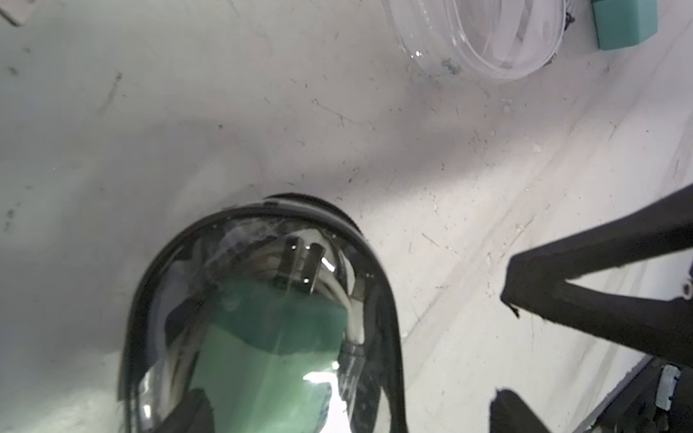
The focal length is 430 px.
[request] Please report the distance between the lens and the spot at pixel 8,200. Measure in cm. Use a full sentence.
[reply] Relative to the camera, the spot at pixel 8,200 sits at a depth of 11.6cm.
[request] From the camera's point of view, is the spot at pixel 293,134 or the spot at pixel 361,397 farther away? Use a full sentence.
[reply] Ranking the spot at pixel 361,397 and the spot at pixel 293,134 by depth, the farther comes out as the spot at pixel 293,134.
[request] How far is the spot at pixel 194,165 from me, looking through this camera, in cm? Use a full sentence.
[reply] From the look of it, the spot at pixel 194,165 is 14.1cm from the camera.
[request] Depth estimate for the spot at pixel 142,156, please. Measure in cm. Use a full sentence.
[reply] In camera coordinates, the spot at pixel 142,156 has a depth of 13.2cm.
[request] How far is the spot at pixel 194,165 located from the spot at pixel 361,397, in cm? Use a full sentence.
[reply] The straight-line distance between the spot at pixel 194,165 and the spot at pixel 361,397 is 8.6cm.
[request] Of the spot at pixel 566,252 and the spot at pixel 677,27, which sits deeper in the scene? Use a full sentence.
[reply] Seen from the camera, of the spot at pixel 566,252 and the spot at pixel 677,27 the further one is the spot at pixel 677,27.
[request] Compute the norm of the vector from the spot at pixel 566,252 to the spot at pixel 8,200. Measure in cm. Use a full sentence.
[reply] The distance separating the spot at pixel 566,252 and the spot at pixel 8,200 is roughly 14.9cm.
